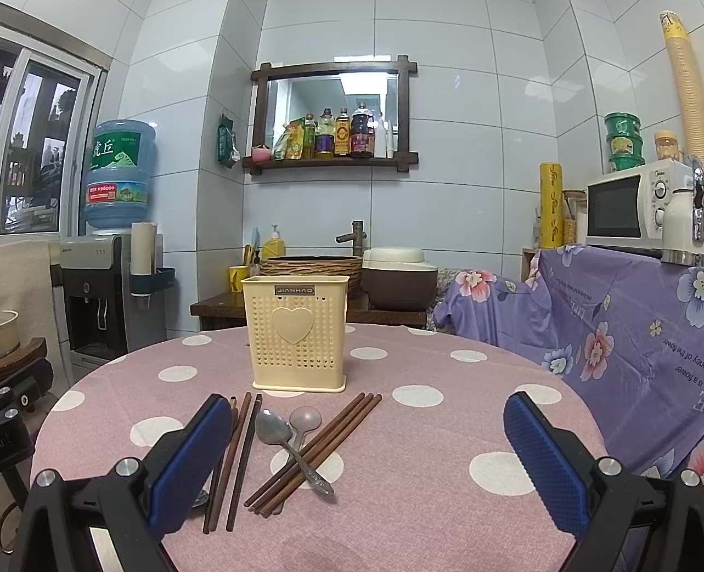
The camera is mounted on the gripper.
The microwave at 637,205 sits 68.3 centimetres from the camera.
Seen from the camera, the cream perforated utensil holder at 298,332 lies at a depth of 44.2 centimetres.
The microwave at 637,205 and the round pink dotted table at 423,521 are 98.5 centimetres apart.
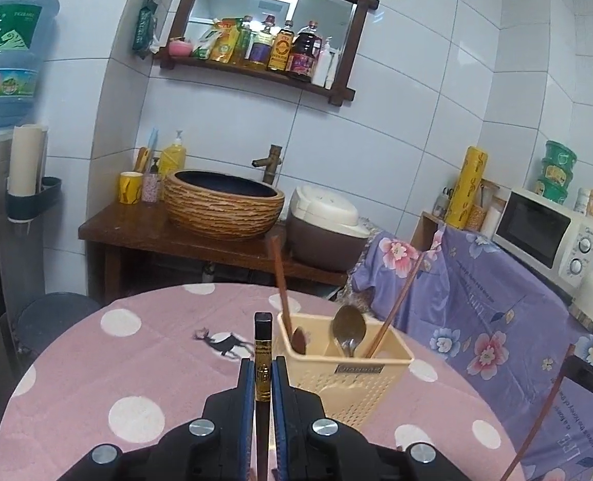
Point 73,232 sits 78.7 centimetres from the camera.
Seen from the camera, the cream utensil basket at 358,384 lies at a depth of 29.1 centimetres.
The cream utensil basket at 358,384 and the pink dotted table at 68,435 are 32.5 centimetres apart.
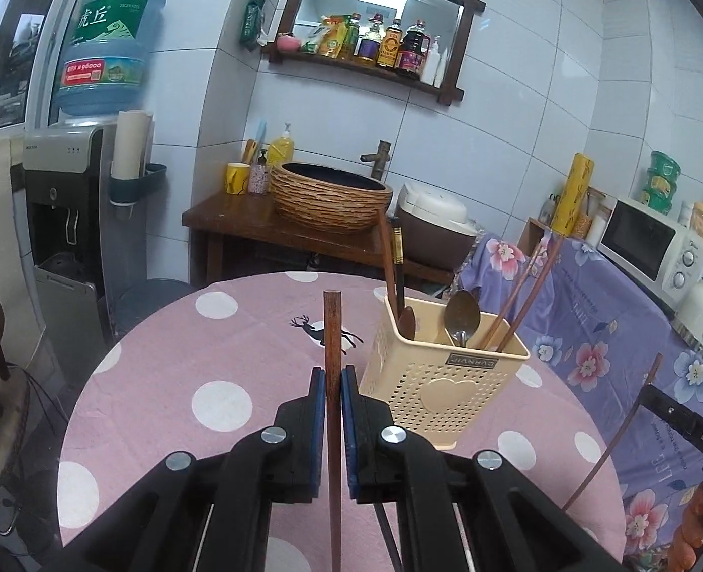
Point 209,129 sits 77.4 centimetres from the camera.
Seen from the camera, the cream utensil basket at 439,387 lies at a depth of 25.8 centimetres.
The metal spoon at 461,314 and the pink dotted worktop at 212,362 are 29.6 centimetres apart.
